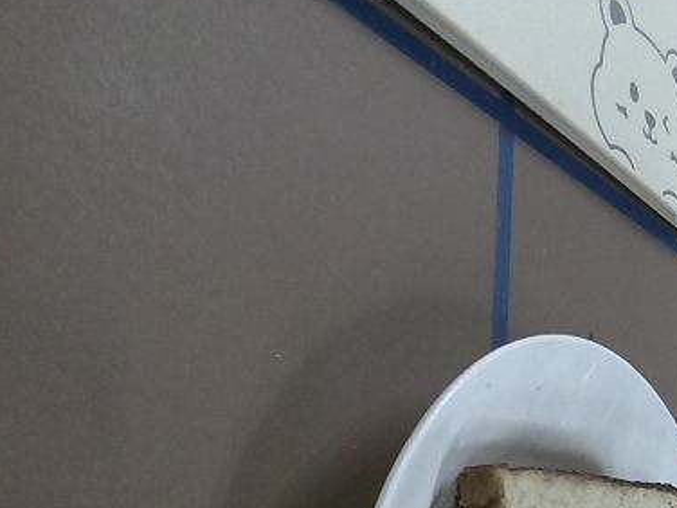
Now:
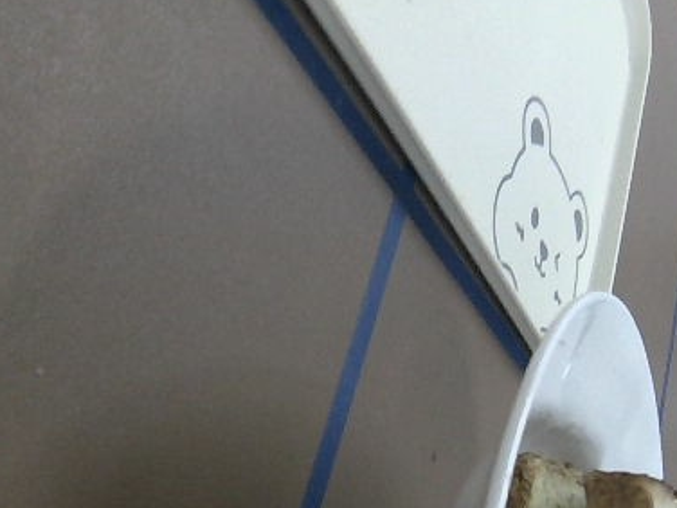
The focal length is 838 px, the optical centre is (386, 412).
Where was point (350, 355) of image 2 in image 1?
[498, 272]
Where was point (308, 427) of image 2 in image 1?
[480, 341]
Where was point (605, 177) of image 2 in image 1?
out of view
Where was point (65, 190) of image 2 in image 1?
[263, 219]
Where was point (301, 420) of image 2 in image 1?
[473, 337]
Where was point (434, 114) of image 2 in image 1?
[517, 37]
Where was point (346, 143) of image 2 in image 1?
[449, 95]
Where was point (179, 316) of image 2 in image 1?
[362, 284]
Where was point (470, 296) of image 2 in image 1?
[589, 185]
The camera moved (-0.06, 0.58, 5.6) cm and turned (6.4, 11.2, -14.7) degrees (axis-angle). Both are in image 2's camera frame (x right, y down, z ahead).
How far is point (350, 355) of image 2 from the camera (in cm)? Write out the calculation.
Same point in image 1: (498, 272)
Lens distortion: small
Without the rotation = (498, 272) rotated by (-6.4, -11.2, 14.7) degrees = (354, 379)
Shift in y = 379 - 355 = 24 px
Pixels from centre = 379 - 412 = -33 px
Depth = (focal length × move down - pixels from centre × move ahead) / shift = (838 × 0.58 - (-33) × 5.6) / 24 = (486.04 - (-184.8)) / 24 = 670.84 / 24 = 28.0 cm
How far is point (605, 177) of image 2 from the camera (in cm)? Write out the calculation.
Same point in image 1: out of view, so can't triangulate
Estimated depth ≈ 49.3 cm
